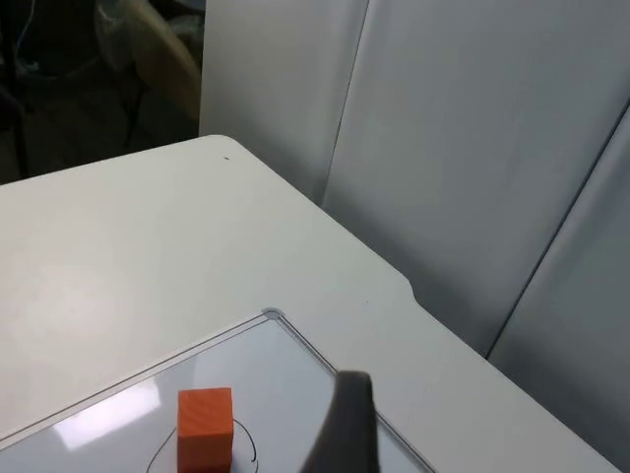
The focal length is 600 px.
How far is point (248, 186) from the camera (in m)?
1.043
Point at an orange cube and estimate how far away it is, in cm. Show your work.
Pixel: (204, 413)
Edge pixels: (177, 430), (232, 430)
Apparent span = 232 - 177 = 55 px
Physical span: about 4.8 cm
Depth = focal length * physical span / apparent span = 600 * 4.8 / 55 = 52.4 cm
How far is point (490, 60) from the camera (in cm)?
76.5
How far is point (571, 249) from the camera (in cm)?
76.3
